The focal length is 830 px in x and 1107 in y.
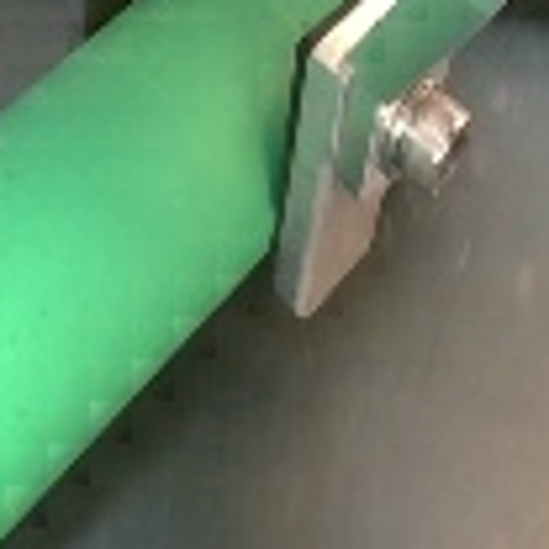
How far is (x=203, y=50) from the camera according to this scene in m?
0.14

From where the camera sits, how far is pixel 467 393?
0.529 ft

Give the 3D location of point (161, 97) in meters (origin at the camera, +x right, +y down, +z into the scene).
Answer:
(-0.019, -0.022, 0.137)

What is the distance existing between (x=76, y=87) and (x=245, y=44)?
30mm

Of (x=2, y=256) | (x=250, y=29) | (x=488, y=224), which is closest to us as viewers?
(x=2, y=256)

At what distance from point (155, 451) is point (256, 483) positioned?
19 mm

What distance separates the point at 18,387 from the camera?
0.12 meters

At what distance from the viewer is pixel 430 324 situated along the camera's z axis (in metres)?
0.17

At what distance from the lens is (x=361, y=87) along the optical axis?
11.9 centimetres

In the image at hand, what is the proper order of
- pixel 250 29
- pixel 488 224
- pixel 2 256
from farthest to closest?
pixel 488 224
pixel 250 29
pixel 2 256

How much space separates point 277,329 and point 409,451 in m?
0.03

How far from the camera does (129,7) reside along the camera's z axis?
0.15m

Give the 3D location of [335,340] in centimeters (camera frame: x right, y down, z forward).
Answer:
(1.1, 1.0, 16.5)

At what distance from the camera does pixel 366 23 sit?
0.390 feet

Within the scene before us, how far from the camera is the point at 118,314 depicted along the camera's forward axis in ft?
0.42

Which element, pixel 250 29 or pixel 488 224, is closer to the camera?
pixel 250 29

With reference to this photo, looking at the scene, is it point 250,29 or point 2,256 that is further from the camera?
point 250,29

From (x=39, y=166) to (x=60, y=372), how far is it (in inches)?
0.97

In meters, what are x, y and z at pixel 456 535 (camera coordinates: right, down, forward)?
(0.031, 0.034, 0.146)

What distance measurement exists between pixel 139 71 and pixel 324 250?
0.125ft

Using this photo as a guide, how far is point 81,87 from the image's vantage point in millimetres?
136

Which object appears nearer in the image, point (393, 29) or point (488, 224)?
point (393, 29)

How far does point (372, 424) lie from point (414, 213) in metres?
0.04
